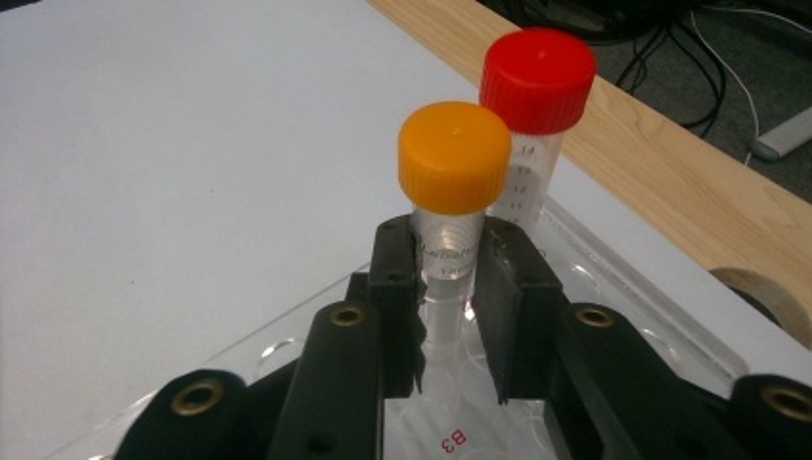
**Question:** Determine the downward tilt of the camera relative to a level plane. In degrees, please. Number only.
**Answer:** 55

